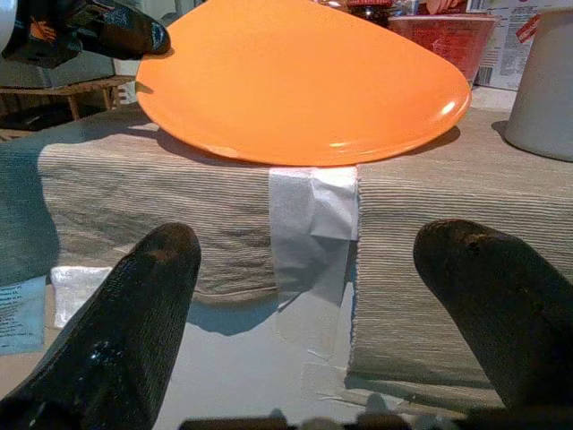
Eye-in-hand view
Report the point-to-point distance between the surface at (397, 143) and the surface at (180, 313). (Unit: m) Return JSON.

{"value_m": 0.171}

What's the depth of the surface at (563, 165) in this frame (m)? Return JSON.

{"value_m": 0.210}

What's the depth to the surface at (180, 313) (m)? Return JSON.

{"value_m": 0.086}

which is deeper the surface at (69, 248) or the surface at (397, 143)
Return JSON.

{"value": "surface at (69, 248)"}

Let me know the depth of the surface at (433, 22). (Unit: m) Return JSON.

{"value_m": 0.413}

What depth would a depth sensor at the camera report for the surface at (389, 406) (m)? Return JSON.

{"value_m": 0.273}

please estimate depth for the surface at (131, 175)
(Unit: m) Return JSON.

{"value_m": 0.211}

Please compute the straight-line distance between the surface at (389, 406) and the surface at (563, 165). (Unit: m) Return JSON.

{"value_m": 0.205}

